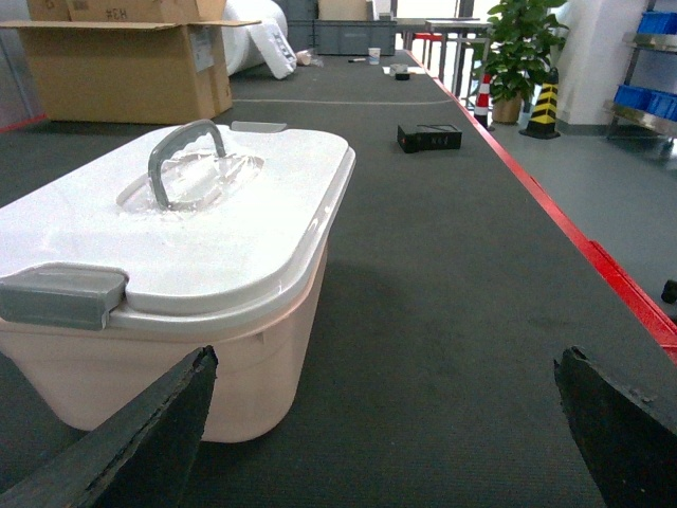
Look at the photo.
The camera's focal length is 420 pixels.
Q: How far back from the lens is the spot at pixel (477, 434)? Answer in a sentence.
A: The image puts the spot at pixel (477, 434) at a depth of 33.8 centimetres.
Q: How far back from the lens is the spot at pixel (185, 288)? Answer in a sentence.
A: The image puts the spot at pixel (185, 288) at a depth of 22.5 centimetres.
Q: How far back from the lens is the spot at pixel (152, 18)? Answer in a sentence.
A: The image puts the spot at pixel (152, 18) at a depth of 107.0 centimetres.
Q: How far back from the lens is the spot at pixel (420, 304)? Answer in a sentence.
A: The image puts the spot at pixel (420, 304) at a depth of 48.4 centimetres.
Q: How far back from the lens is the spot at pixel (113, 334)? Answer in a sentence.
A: The image puts the spot at pixel (113, 334) at a depth of 22.7 centimetres.
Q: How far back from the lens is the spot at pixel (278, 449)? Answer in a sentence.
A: The image puts the spot at pixel (278, 449) at a depth of 32.7 centimetres.
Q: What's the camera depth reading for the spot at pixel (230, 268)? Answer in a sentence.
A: The camera sees the spot at pixel (230, 268) at a depth of 24.2 centimetres.
